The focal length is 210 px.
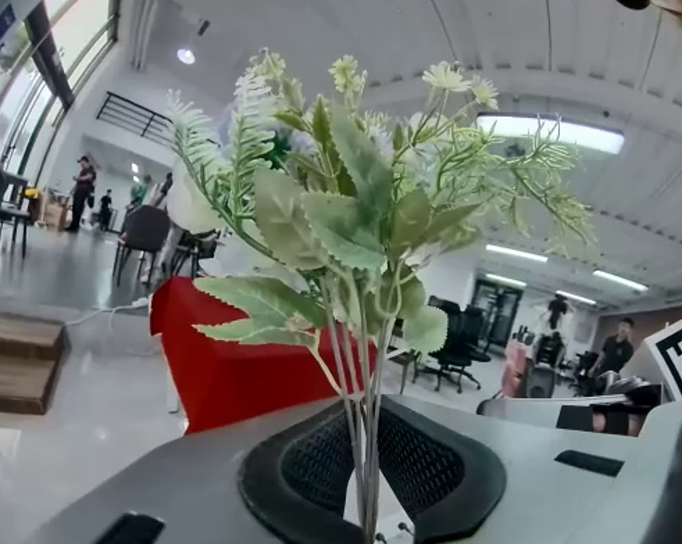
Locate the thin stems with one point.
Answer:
[370, 490]

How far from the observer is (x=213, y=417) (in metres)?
0.38

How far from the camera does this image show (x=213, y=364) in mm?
400

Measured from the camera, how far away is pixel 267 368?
43.8 centimetres

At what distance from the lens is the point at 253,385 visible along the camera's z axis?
410 millimetres

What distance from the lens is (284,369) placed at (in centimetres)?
47.5

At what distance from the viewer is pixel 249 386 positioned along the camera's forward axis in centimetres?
40.2
